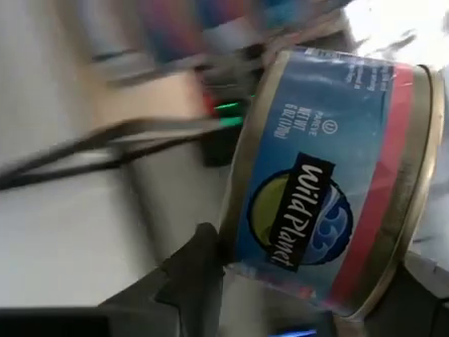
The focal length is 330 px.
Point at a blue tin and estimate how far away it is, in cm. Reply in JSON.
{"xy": [332, 176], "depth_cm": 7.9}
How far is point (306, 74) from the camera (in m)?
0.086
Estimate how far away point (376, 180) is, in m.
0.078
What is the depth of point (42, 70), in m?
0.359
